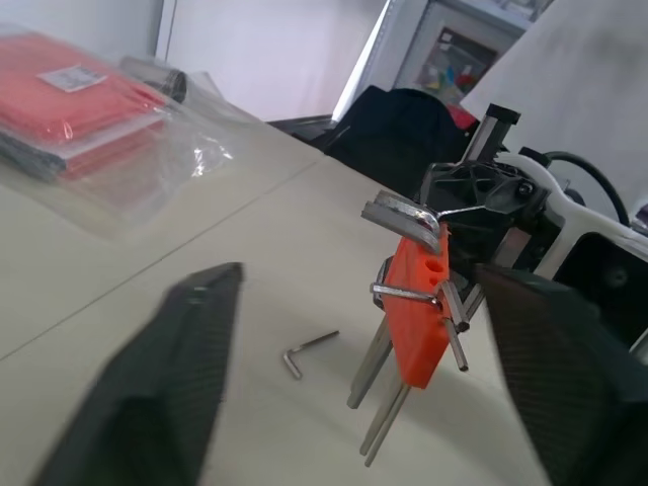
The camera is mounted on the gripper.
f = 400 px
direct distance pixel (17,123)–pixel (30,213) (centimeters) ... 8.7
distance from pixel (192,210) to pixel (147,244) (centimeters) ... 8.1
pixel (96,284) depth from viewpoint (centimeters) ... 30.4
